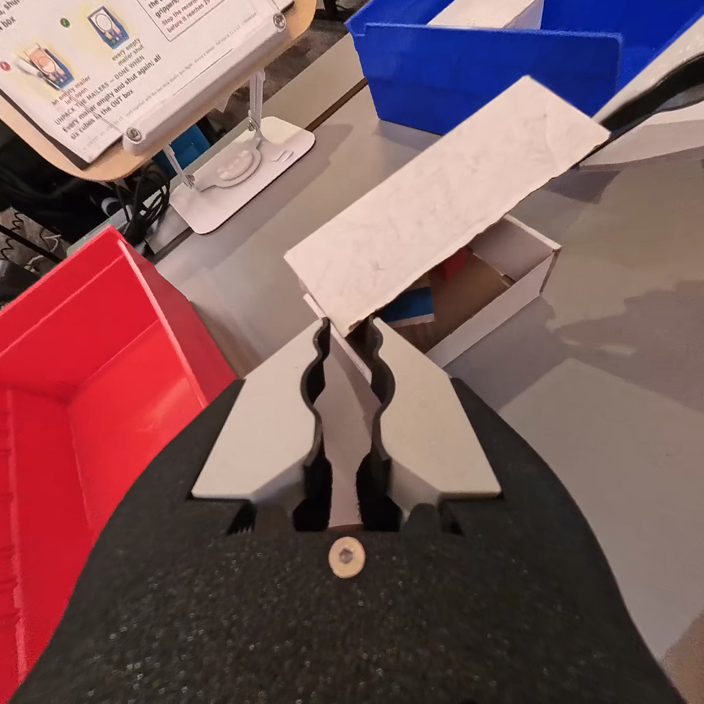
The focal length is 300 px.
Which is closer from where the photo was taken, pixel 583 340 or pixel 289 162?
pixel 583 340

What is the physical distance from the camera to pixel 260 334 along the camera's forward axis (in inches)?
12.28

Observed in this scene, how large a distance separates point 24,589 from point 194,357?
20.7cm

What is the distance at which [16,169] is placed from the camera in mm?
1123

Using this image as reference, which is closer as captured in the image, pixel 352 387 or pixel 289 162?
pixel 352 387

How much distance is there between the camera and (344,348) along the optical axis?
208mm

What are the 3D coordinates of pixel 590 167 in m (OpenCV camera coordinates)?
(0.117, -0.091, 0.146)

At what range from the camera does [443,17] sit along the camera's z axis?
0.36 m

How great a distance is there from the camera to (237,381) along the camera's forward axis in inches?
3.70

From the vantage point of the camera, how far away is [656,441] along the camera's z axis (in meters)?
0.18

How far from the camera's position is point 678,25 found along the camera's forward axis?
0.951ft

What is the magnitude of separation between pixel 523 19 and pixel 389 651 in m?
0.53

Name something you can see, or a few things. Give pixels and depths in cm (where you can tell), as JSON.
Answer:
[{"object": "red cube", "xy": [451, 263]}, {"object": "red bin", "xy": [76, 361], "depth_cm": 33.6}, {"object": "blue cube", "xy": [411, 305], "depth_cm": 22.0}, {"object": "blue bin", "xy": [476, 64], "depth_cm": 26.5}, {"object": "white mailer box", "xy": [491, 305], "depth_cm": 20.1}, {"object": "white stand", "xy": [244, 179], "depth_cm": 44.0}]

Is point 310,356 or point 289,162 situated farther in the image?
point 289,162

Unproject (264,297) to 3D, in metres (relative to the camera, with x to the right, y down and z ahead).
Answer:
(-0.099, -0.062, 0.333)

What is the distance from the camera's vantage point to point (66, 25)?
261 mm

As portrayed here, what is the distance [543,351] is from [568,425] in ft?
0.18

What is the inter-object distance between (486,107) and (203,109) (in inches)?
12.44
